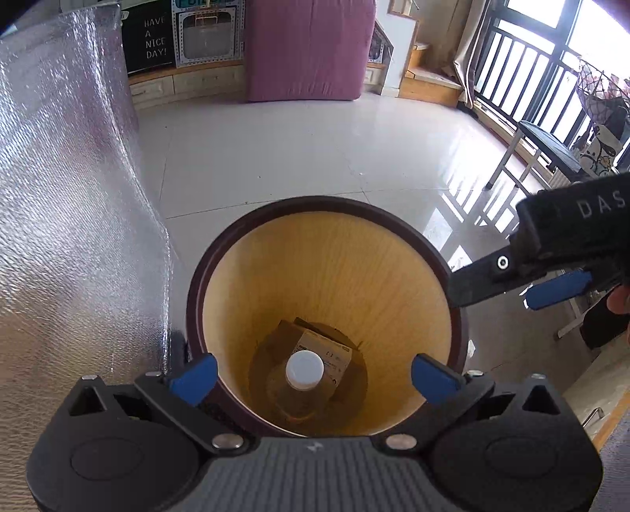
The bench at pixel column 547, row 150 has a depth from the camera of 0.886 m.
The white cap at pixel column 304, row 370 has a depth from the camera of 0.241 m.
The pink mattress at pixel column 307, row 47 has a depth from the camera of 1.233 m.
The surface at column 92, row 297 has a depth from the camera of 0.204 m.
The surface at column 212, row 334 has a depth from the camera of 0.241 m.
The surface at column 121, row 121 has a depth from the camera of 0.278 m.
